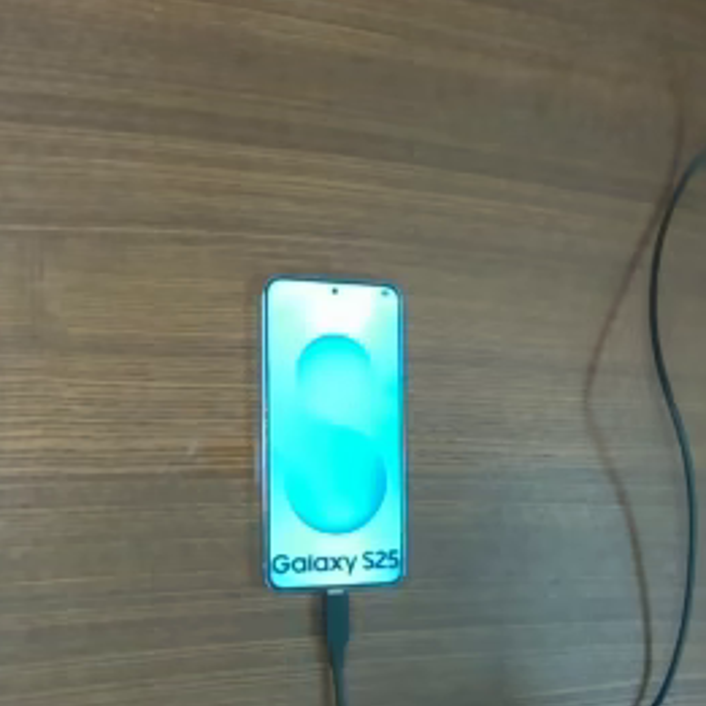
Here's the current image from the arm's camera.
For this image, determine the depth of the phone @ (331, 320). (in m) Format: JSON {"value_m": 0.419}
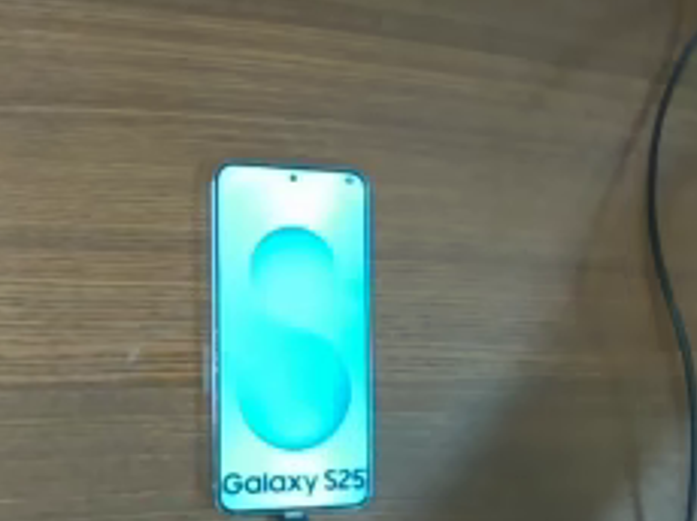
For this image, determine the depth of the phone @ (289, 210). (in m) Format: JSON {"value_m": 0.419}
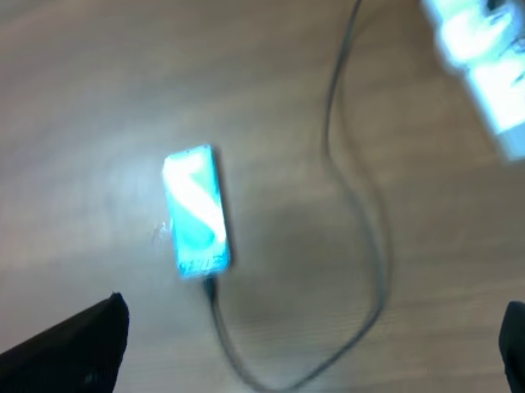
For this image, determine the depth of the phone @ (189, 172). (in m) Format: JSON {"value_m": 0.474}
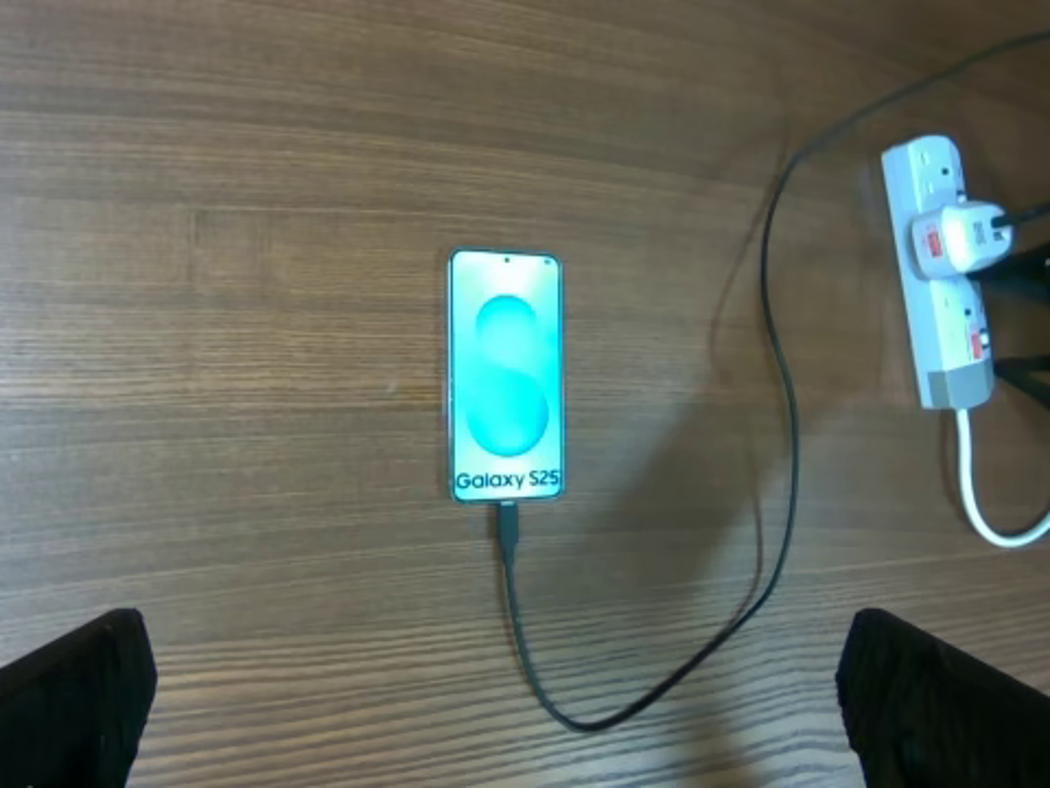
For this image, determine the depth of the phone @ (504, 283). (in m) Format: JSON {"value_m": 0.419}
